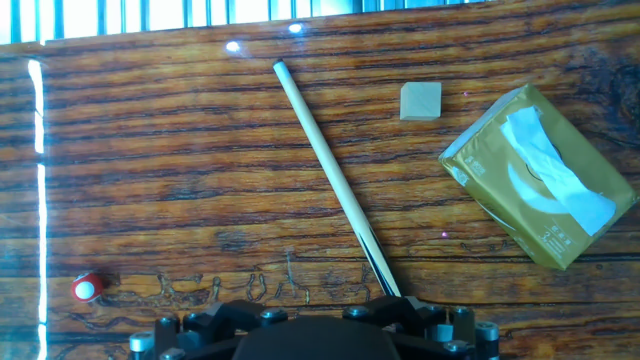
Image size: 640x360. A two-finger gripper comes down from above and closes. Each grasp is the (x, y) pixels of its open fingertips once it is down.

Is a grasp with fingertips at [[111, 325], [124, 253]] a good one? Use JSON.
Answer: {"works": false, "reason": "misses"}

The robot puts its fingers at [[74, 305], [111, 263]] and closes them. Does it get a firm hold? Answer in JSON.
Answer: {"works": true}

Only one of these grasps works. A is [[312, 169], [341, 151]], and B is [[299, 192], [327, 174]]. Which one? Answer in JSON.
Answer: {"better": "A", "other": "finger_hits_object"}

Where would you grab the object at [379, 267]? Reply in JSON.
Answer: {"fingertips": [[318, 185], [352, 168]]}

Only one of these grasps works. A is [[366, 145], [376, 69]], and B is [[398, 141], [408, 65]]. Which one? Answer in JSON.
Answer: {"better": "B", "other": "misses"}

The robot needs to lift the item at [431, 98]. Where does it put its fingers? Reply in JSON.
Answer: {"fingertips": [[389, 103], [445, 104]]}

